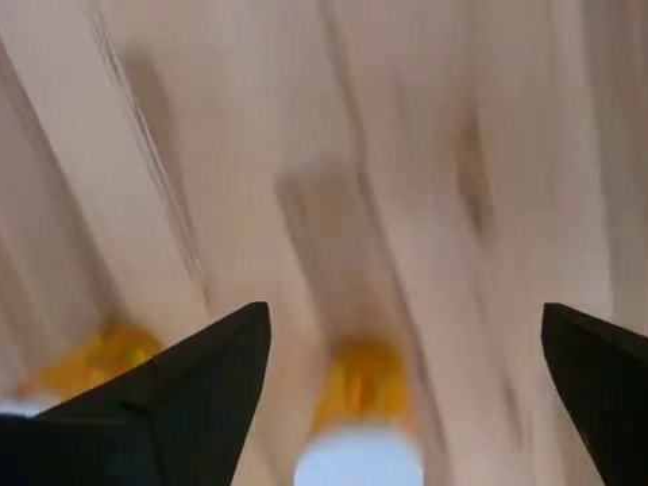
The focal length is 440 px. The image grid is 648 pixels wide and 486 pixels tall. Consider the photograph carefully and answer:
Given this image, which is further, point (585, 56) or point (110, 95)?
point (110, 95)

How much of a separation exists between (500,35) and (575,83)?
0.035 m

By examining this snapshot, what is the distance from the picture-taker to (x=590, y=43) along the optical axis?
0.505 ft

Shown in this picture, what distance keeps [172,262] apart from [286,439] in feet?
0.352

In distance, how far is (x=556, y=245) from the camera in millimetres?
178

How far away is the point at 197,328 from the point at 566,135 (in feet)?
0.605

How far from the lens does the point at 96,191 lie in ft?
0.665

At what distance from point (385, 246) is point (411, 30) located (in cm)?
8.6

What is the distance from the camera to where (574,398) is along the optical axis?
0.286ft

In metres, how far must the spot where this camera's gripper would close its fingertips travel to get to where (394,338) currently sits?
0.099

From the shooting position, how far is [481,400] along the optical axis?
205 mm

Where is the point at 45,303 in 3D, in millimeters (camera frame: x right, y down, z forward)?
(-133, 29, 225)

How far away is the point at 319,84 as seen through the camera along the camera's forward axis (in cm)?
17.4

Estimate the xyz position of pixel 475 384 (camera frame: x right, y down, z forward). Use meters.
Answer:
(0.073, 0.068, 0.203)

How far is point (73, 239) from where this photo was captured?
212 millimetres

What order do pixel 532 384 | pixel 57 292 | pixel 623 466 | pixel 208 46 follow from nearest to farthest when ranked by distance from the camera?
1. pixel 623 466
2. pixel 208 46
3. pixel 532 384
4. pixel 57 292

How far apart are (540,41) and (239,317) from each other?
0.485 feet

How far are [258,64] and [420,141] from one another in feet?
0.232

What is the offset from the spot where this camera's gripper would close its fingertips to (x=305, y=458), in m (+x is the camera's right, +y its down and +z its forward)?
(-0.028, 0.055, 0.044)

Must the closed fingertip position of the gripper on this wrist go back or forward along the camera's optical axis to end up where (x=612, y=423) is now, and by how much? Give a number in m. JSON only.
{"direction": "back", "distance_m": 0.032}

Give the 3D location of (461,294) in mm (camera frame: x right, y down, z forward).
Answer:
(62, 23, 191)

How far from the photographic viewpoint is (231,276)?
0.673 feet

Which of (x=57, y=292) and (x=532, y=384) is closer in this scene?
(x=532, y=384)

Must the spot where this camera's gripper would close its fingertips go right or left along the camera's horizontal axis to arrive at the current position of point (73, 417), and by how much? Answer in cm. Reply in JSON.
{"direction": "left", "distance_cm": 5.4}

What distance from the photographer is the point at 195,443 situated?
0.241ft

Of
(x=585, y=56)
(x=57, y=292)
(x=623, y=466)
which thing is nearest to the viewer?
(x=623, y=466)
